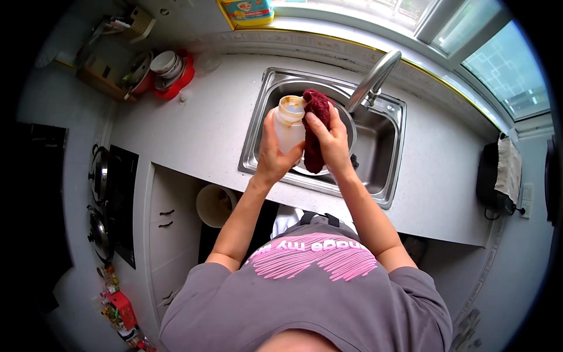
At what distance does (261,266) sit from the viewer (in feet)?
0.739

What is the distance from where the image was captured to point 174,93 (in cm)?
67.4

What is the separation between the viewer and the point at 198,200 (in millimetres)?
1157

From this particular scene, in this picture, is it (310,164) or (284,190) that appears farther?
(284,190)

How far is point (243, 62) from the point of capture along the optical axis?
0.644m

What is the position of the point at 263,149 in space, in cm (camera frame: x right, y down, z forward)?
(-3.7, -5.3, 31.4)

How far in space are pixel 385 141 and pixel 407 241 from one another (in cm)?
84.8

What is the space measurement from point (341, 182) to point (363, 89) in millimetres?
187

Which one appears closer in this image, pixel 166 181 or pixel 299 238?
pixel 299 238

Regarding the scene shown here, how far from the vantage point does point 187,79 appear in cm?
67.0

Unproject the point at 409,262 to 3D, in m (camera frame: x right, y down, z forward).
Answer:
(0.227, 0.151, 0.244)

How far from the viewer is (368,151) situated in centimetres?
74.4

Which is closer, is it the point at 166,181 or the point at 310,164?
the point at 310,164

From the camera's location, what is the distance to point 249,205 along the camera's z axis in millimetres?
348

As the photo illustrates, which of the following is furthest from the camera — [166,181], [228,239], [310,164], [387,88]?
[166,181]

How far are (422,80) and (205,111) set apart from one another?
89.8 centimetres

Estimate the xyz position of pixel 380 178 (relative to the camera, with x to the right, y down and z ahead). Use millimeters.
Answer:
(421, -5, 718)

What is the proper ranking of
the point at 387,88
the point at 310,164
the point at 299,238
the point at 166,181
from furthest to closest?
1. the point at 166,181
2. the point at 387,88
3. the point at 310,164
4. the point at 299,238

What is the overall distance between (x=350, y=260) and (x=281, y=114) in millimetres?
243

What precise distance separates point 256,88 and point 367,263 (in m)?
0.675

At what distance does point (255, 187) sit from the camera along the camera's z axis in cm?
34.2

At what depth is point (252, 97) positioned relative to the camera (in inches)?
25.08

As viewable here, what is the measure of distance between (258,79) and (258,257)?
65.7 centimetres
